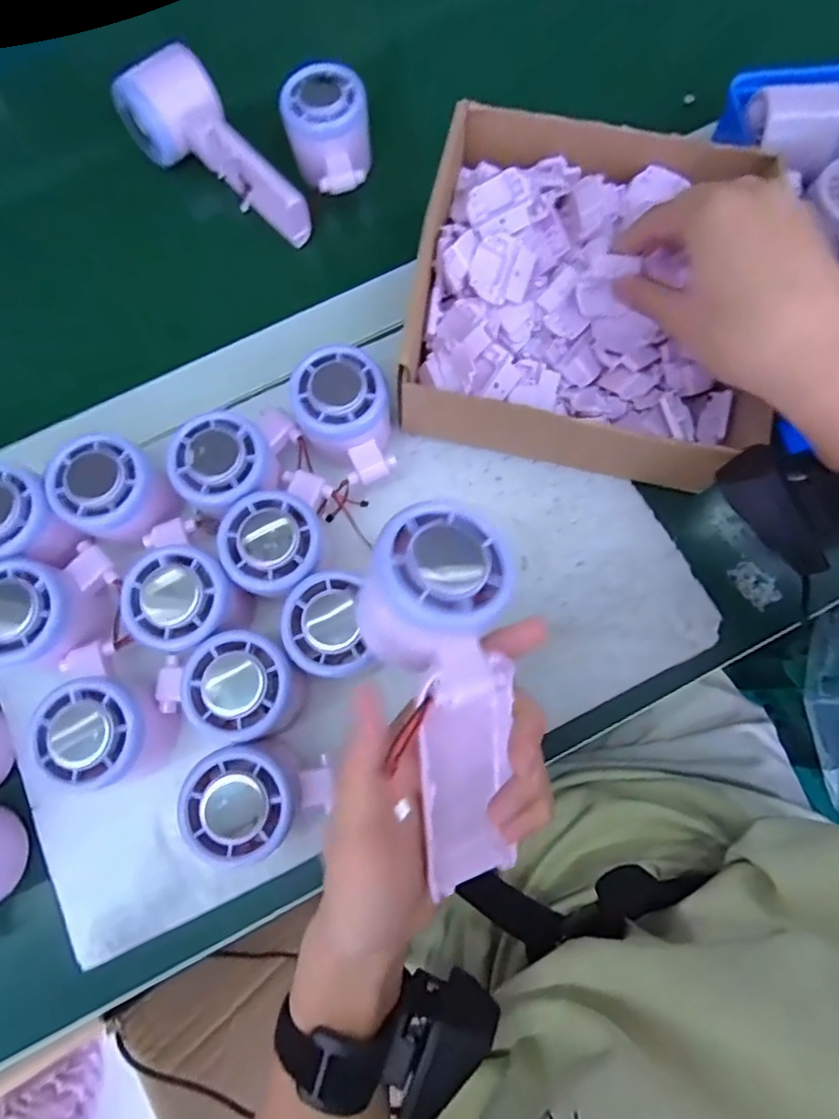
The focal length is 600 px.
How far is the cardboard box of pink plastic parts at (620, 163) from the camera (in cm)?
36.8
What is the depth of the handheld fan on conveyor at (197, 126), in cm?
42.4
